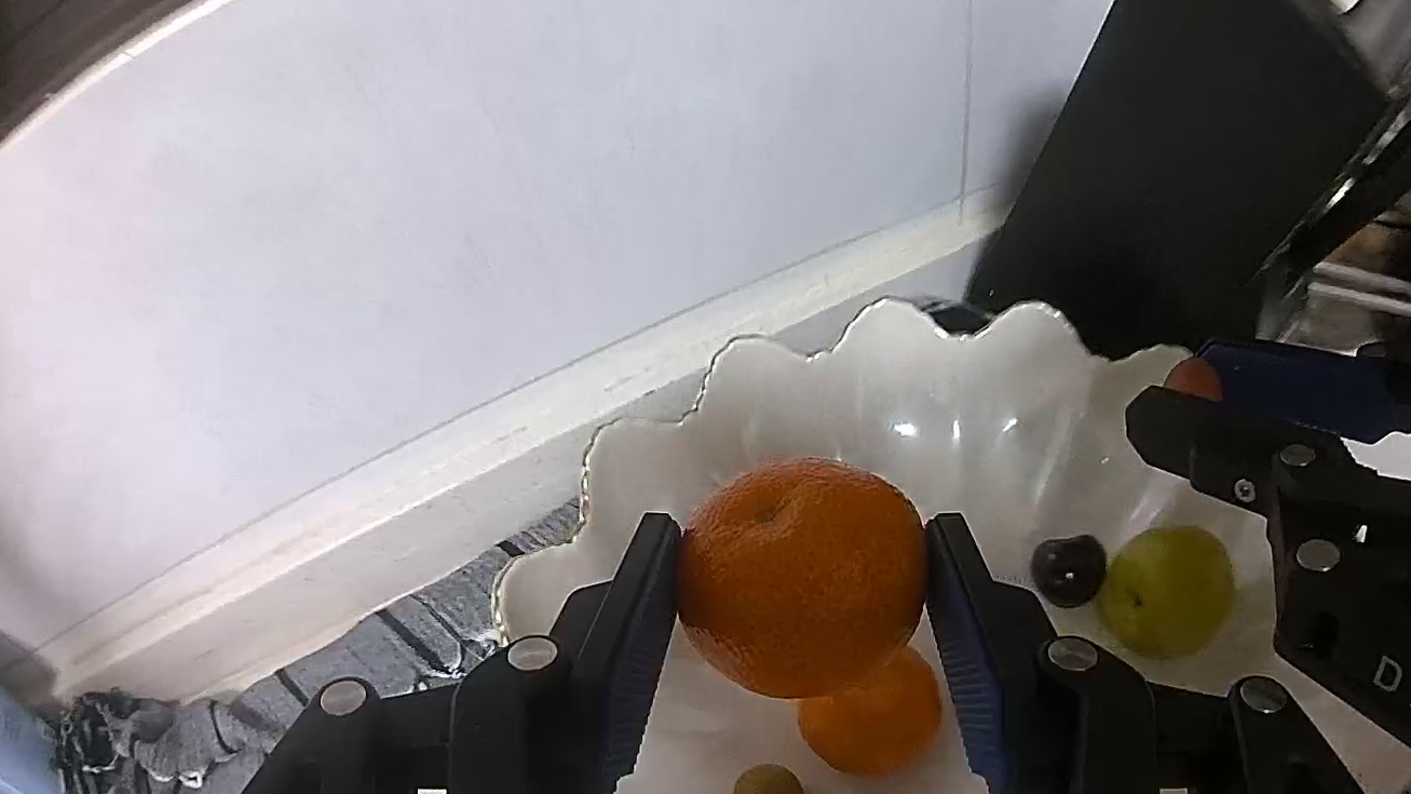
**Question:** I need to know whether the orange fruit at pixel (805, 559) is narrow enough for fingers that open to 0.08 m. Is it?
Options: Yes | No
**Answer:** Yes

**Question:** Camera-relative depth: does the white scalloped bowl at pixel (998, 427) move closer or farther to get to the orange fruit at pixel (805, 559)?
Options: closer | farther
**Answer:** closer

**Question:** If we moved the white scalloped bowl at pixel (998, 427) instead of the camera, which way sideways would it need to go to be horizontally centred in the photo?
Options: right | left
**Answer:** left

